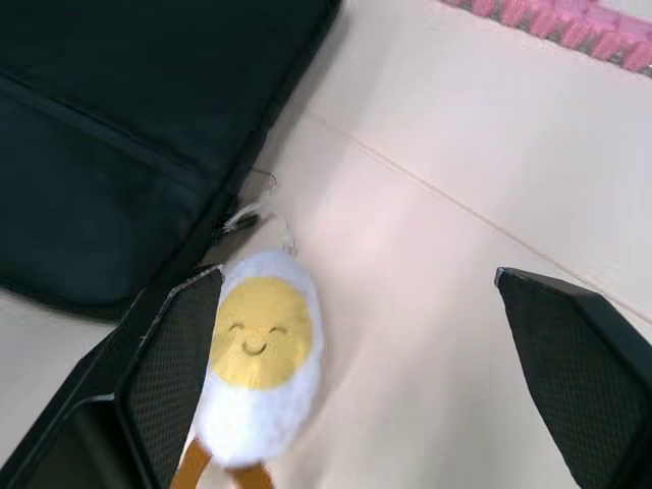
- point-to-point distance the surface at (642, 88)–the surface at (295, 462): 35.5 cm
- foreground pick, the surface at (372, 118) vs the surface at (295, 462): the surface at (295, 462)
- further back: the surface at (642, 88) or the surface at (595, 398): the surface at (642, 88)
- the surface at (146, 261) range from camera: 18.7 cm
